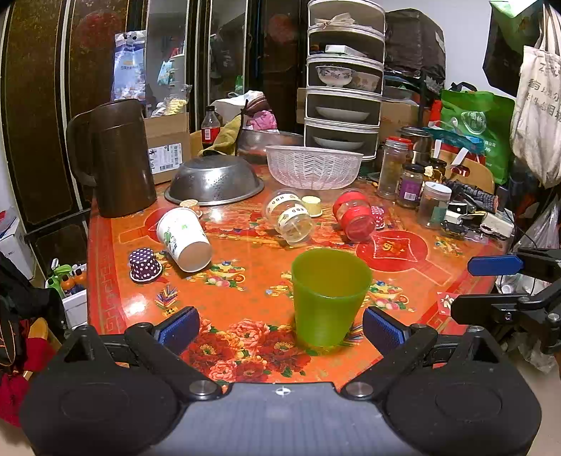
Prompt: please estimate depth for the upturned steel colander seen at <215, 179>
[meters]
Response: 0.588

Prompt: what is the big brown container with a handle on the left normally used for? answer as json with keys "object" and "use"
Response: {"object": "jug", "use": "holding and pouring liquids"}

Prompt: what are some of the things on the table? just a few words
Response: green cup, brown jug, metal bowls, white basket, jars

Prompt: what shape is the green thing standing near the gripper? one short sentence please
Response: it's a round, tapered cup shape that's wider at the top than at the bottom.

